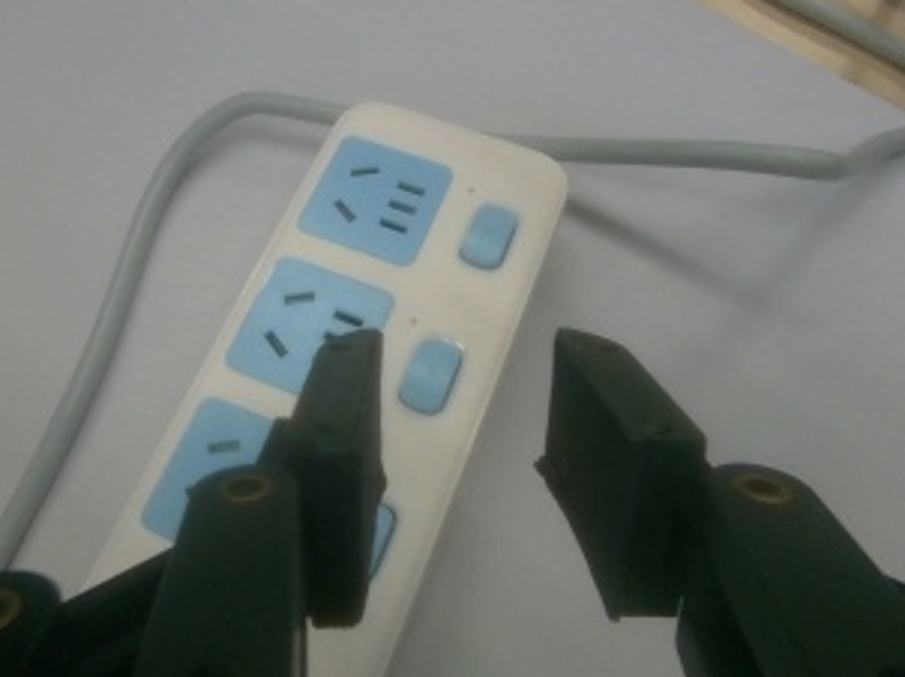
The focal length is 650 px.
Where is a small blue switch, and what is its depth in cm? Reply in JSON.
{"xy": [430, 375], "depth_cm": 16.2}
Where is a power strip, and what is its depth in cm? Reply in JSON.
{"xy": [412, 238], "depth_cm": 17.6}
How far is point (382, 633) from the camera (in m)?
0.14
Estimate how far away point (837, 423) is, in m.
0.19
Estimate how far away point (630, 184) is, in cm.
21.5
